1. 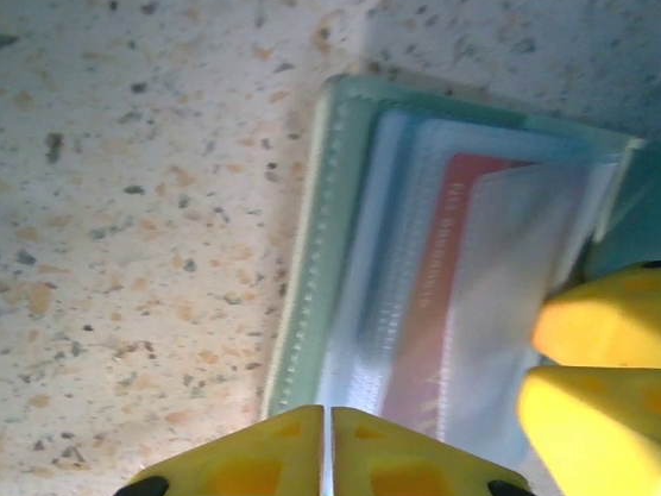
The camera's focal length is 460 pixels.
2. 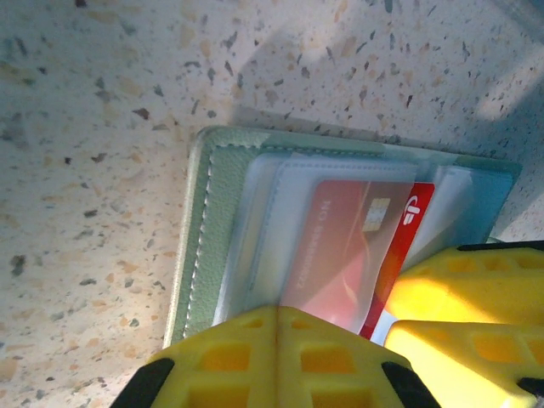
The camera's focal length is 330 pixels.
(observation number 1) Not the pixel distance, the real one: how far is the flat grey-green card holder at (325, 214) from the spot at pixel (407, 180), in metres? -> 0.017
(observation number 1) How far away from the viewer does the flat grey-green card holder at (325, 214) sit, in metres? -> 0.091
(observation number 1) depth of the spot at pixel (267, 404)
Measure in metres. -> 0.106
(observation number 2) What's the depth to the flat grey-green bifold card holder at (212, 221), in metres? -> 0.075
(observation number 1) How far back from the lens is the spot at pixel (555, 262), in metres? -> 0.129
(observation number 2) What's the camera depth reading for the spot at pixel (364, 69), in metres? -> 0.084
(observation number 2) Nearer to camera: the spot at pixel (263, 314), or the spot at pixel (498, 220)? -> spot at pixel (263, 314)
